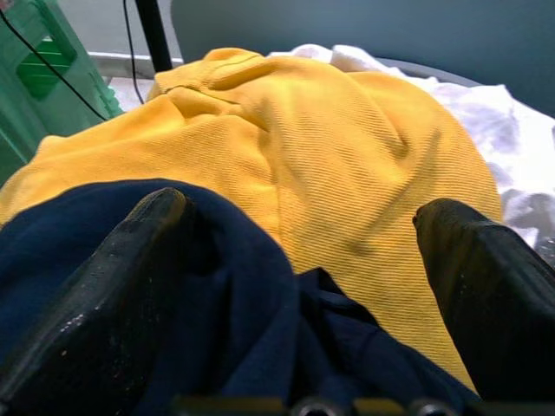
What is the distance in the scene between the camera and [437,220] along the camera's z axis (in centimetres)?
9.0

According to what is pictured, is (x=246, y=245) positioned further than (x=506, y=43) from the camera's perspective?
No

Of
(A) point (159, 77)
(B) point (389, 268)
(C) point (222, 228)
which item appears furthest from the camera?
(A) point (159, 77)

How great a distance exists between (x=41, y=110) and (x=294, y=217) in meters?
0.716

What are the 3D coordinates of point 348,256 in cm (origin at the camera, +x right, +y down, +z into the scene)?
(2.6, 1.9, 12.7)

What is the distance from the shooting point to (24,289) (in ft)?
0.322

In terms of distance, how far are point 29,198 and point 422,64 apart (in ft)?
0.826

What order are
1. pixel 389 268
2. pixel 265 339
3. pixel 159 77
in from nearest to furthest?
pixel 265 339 < pixel 389 268 < pixel 159 77

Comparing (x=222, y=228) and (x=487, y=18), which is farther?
(x=487, y=18)

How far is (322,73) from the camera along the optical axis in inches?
6.19

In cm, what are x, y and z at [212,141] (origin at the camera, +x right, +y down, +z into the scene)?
(-2.8, -2.7, 15.2)

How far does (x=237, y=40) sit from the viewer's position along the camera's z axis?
255 millimetres

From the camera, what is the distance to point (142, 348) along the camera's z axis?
6.8 cm

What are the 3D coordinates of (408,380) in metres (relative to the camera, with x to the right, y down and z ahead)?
(0.033, 0.044, 0.086)

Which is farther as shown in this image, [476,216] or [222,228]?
[222,228]

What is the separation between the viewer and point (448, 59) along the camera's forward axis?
0.785 ft

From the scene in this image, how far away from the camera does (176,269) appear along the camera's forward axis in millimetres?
87

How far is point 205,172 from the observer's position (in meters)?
0.150

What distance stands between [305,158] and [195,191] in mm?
49

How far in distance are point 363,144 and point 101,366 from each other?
0.375ft

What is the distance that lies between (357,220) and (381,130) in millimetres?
39

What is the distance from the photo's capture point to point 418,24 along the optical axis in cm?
22.9

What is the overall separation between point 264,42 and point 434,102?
5.86 inches
